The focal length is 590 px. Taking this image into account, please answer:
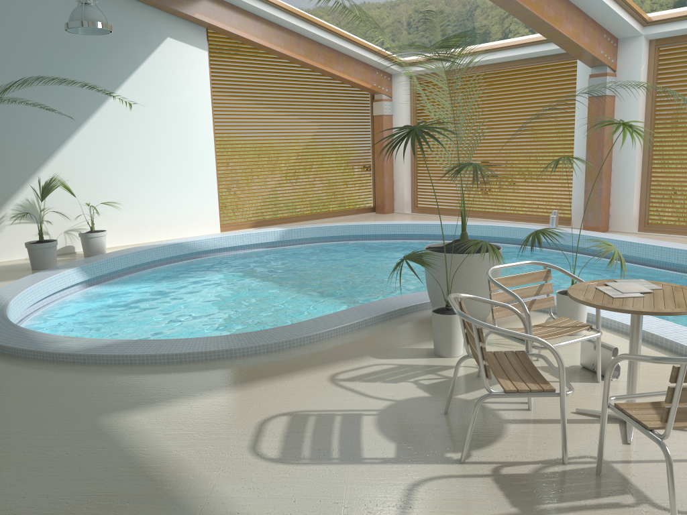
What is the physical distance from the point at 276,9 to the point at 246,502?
9726mm

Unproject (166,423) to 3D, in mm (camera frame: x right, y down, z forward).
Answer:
(-1020, 954, 3419)

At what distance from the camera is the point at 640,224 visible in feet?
31.9

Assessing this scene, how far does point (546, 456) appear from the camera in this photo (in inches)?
115

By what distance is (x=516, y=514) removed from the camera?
2.48 meters

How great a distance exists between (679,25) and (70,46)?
9.07 metres

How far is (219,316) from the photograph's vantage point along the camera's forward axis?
6.52m

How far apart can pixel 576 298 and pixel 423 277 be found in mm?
5011

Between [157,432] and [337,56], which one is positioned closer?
[157,432]

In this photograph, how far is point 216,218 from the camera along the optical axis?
11.0m

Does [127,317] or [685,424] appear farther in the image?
[127,317]

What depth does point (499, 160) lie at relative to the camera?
1188 cm

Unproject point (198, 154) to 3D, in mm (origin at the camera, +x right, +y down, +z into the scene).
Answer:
(-2602, -1845, 10658)

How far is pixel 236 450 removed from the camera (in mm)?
3088

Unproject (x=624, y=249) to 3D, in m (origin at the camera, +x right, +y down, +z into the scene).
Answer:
(4.05, -0.12, 8.57)

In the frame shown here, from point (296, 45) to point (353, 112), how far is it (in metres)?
2.58

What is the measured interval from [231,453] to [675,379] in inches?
81.7

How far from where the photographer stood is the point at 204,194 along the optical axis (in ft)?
35.5

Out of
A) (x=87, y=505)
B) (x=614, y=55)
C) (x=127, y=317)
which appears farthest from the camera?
(x=614, y=55)

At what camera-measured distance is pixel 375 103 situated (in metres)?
13.2

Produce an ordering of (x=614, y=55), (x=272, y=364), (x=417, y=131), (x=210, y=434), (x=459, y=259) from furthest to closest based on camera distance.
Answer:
1. (x=614, y=55)
2. (x=459, y=259)
3. (x=272, y=364)
4. (x=417, y=131)
5. (x=210, y=434)

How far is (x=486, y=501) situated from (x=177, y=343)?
2790 millimetres
